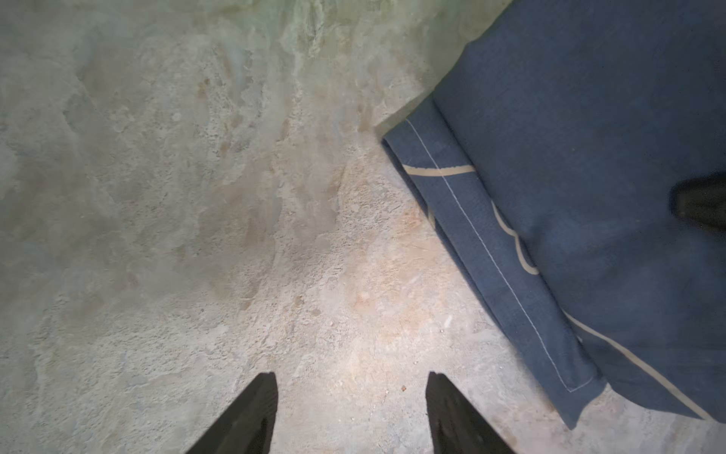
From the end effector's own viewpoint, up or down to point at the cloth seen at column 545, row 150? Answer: Up.
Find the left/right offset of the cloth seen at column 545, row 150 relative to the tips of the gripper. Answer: Right 3.7 inches.
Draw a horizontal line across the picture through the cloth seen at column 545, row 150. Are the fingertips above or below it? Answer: Below.
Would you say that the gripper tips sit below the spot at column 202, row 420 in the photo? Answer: No.
